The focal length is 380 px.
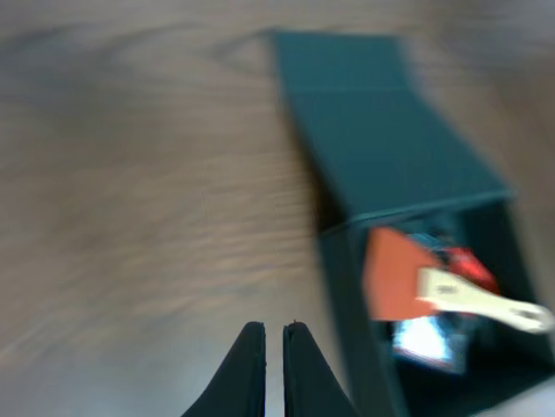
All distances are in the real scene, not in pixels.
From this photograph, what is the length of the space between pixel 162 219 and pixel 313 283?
15.8 centimetres

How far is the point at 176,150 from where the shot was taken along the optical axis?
358 millimetres

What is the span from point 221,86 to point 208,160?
0.276ft

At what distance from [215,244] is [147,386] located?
12.9 cm

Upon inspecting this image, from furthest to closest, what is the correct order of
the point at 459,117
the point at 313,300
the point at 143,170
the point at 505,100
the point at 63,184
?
the point at 505,100
the point at 459,117
the point at 313,300
the point at 143,170
the point at 63,184

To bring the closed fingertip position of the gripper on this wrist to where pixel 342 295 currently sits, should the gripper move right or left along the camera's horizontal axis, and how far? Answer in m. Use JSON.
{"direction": "right", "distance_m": 0.060}

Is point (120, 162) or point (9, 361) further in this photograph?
point (120, 162)

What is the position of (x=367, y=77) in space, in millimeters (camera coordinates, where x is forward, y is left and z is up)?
(464, -111, 163)

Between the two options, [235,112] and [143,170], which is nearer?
[143,170]

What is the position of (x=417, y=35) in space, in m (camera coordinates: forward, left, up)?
(0.517, -0.194, 0.239)

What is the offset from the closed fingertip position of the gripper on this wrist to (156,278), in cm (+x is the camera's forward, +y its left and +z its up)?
(22.9, 10.4, -2.7)

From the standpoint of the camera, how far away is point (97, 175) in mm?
327

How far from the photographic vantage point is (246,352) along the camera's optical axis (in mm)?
74

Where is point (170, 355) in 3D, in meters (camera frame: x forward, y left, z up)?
(0.313, 0.090, -0.122)

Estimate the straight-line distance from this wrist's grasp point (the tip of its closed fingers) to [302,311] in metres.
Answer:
0.28

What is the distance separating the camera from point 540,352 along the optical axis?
37.5cm

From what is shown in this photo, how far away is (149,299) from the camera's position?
31.8 cm

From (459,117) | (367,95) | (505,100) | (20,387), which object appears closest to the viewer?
(20,387)

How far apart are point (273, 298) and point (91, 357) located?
158 mm

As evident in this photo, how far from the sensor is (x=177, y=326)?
32.0 centimetres

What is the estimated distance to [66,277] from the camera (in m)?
0.30

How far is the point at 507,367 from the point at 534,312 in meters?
0.07

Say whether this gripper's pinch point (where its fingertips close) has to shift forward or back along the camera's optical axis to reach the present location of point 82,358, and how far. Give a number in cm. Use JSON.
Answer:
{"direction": "forward", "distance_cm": 19.5}

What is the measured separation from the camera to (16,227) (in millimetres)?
296

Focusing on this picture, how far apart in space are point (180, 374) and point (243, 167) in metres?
0.20

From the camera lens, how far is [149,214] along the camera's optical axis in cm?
33.5

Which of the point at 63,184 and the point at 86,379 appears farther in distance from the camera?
the point at 63,184
